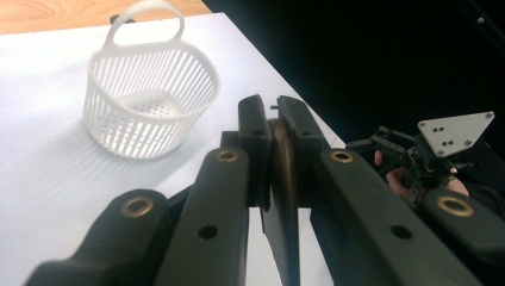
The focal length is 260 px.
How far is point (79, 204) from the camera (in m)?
0.241
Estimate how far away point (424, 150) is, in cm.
33.9
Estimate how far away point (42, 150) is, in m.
0.246
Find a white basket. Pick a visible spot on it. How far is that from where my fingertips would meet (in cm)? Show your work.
Where the fingertips would meet: at (263, 131), depth ~ 10.8 cm
White basket: at (153, 80), depth ~ 33.3 cm
Forward = object depth - fingertip depth = 33.3 - 10.8 = 22.5 cm
Right of the fingertips ~ -13.3 cm
Down from the fingertips ~ -7.7 cm
Total distance = sqrt(forward**2 + right**2 + down**2) = sqrt(22.5**2 + (-13.3)**2 + (-7.7)**2) = 27.2 cm
